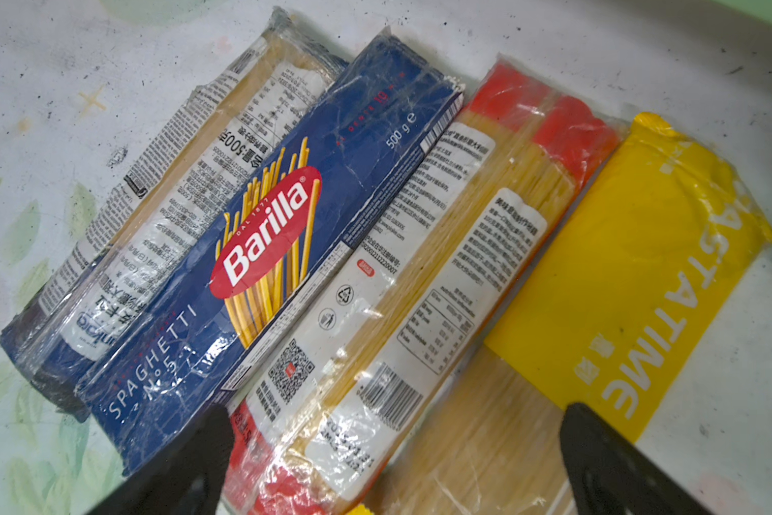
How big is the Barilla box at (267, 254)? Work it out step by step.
Actual size ≈ 26.0 cm
Edges: (112, 442), (427, 63)
Size in the image = √((427 - 112)² + (442 - 63)²) = 493 px
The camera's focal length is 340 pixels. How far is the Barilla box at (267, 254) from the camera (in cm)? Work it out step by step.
Depth = focal length × actual size / size in the image = 340 × 26.0 / 493 = 17.9 cm
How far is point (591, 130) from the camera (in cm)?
18.5
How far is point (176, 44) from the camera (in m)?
0.281
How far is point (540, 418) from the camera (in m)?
0.157
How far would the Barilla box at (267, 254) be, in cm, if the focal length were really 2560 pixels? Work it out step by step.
Depth = focal length × actual size / size in the image = 2560 × 26.0 / 493 = 135.0 cm
